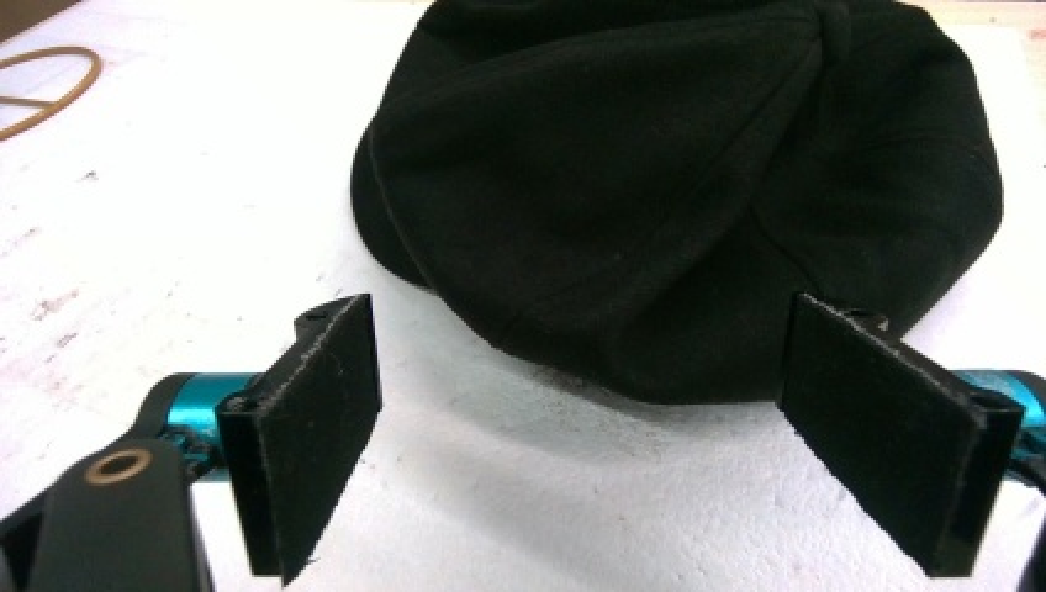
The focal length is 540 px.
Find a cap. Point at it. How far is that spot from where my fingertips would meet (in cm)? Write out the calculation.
Where the fingertips would meet: at (565, 326), depth ≈ 11.2 cm
Cap: at (667, 173), depth ≈ 15.9 cm
Forward = object depth - fingertip depth = 15.9 - 11.2 = 4.7 cm
Right of the fingertips ≈ 3.4 cm
Down from the fingertips ≈ -4.3 cm
Total distance = √(forward² + right² + down²) = √(4.7² + 3.4² + (-4.3)²) = 7.2 cm
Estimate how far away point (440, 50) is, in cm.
21.8
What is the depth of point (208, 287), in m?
0.249
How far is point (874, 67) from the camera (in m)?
0.202
